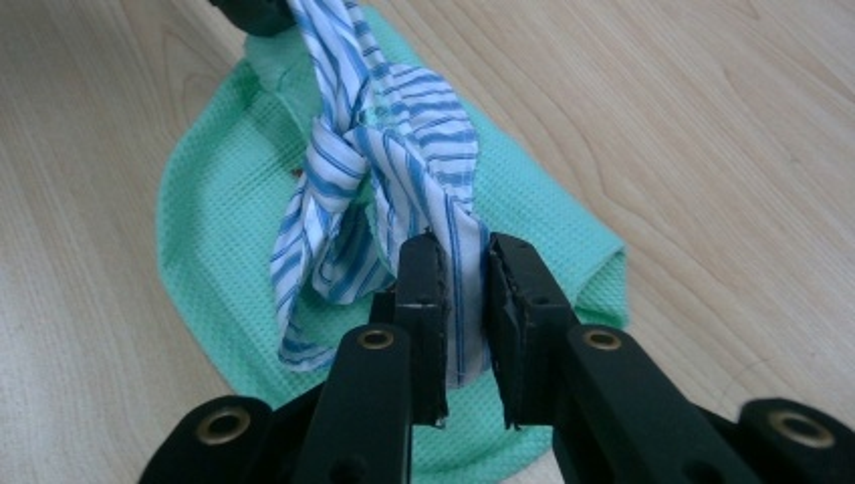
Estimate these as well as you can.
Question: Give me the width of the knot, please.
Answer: I'd estimate 14 millimetres.

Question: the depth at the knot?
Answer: It's 97 millimetres away.

